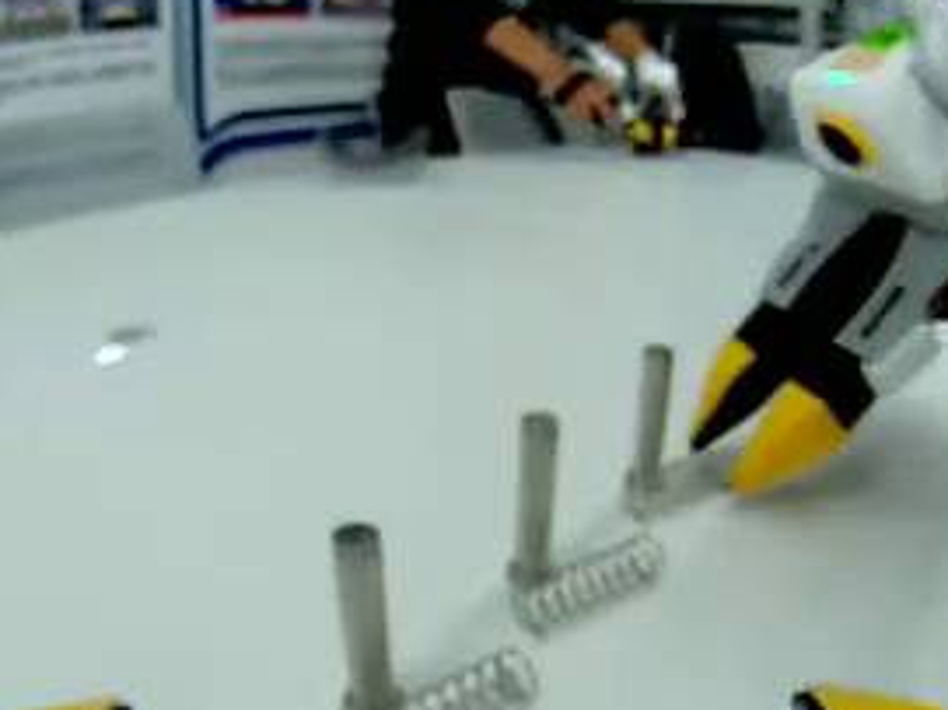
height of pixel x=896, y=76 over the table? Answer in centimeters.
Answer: 17.1 cm
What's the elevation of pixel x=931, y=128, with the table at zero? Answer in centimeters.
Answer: 15.4 cm
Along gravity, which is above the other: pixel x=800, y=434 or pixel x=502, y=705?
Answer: pixel x=800, y=434
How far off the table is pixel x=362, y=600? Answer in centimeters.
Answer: 4.4 cm
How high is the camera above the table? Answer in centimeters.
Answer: 15.9 cm
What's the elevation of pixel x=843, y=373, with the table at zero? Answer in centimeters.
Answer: 6.0 cm
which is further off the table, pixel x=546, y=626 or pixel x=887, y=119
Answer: pixel x=887, y=119
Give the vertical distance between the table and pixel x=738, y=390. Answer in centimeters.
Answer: 3.9 cm
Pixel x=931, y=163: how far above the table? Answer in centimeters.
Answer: 14.2 cm
